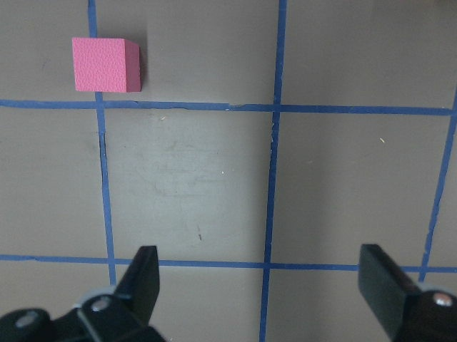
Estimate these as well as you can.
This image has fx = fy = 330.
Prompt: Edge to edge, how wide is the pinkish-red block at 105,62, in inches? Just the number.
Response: 3.0

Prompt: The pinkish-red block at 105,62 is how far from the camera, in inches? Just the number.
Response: 15.0

